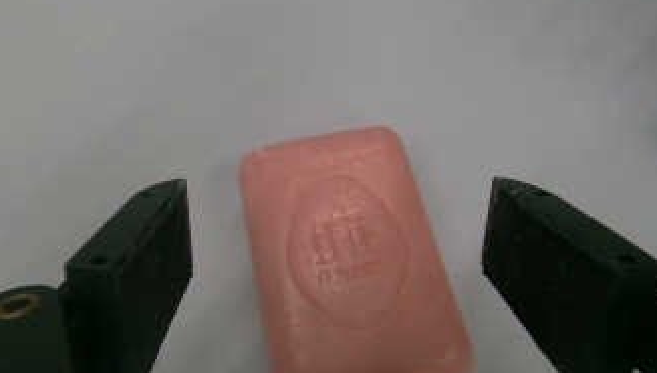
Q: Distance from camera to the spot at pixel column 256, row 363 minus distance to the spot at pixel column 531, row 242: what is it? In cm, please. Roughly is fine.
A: 5 centimeters.
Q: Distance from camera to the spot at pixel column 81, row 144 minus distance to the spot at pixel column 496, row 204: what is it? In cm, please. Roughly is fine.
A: 6 centimeters.
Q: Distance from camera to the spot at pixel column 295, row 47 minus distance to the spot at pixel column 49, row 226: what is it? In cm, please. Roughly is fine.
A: 4 centimeters.
